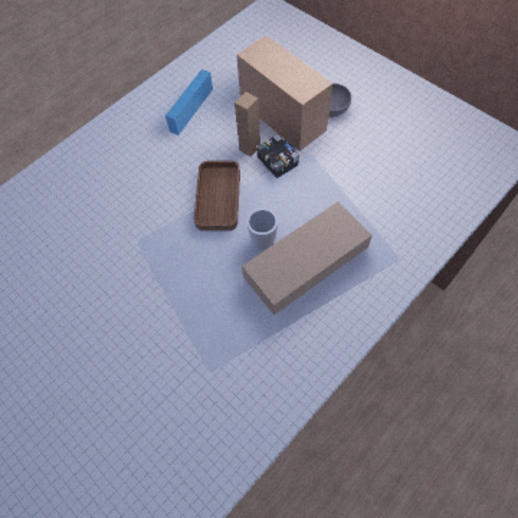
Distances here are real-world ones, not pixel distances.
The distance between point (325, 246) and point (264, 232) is 14.9 centimetres.
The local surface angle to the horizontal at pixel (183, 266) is 0 degrees.
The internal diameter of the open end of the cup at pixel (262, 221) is 5.4 centimetres.
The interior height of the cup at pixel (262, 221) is 6.9 centimetres.
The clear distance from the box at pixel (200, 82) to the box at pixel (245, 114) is 15.9 centimetres.
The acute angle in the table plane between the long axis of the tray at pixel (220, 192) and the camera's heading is 5 degrees.
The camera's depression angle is 63 degrees.
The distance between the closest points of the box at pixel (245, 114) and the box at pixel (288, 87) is 5.8 centimetres.
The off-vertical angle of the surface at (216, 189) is 90 degrees.
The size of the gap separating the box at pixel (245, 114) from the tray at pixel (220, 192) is 4.4 centimetres.
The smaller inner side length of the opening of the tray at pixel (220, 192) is 8.5 centimetres.
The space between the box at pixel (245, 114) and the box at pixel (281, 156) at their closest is 1.3 centimetres.
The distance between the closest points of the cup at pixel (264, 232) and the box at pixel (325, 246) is 1.6 centimetres.
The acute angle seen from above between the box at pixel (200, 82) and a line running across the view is 63 degrees.
